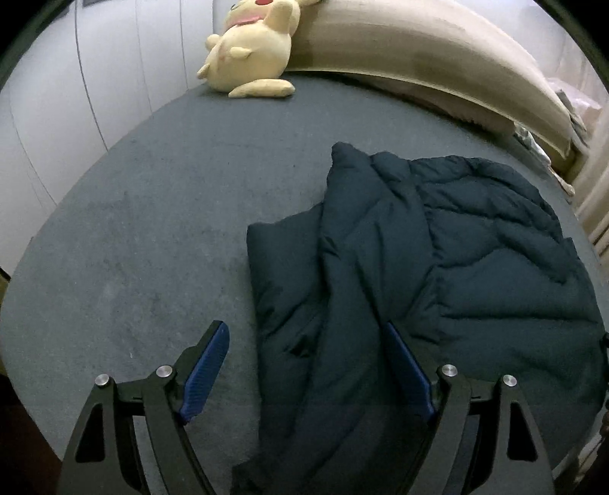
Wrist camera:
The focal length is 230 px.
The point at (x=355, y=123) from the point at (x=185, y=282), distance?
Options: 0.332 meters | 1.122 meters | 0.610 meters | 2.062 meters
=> 0.332 meters
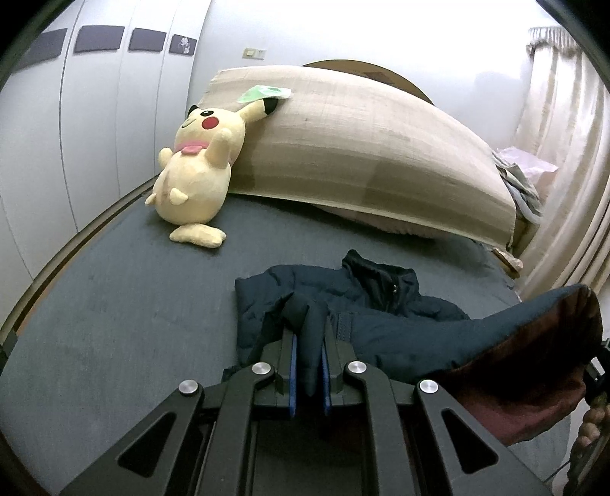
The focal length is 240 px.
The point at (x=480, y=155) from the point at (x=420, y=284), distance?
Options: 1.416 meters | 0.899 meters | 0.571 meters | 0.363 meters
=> 0.571 meters
